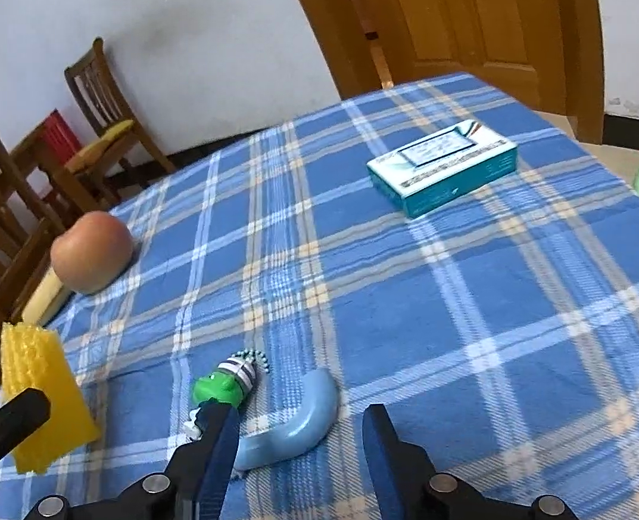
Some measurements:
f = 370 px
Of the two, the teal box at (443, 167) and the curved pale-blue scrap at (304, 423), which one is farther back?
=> the teal box
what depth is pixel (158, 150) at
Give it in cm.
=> 167 cm
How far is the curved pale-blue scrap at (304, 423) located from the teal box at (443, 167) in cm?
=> 16 cm
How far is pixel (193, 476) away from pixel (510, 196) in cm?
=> 21 cm
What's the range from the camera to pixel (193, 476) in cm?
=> 7 cm
